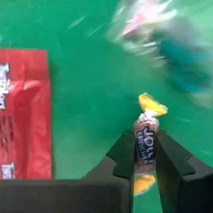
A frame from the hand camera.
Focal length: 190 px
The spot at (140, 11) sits 11 cm from the camera.
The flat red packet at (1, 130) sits 12 cm from the camera.
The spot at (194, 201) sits 5 cm from the camera.
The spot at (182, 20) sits 11 cm from the camera.
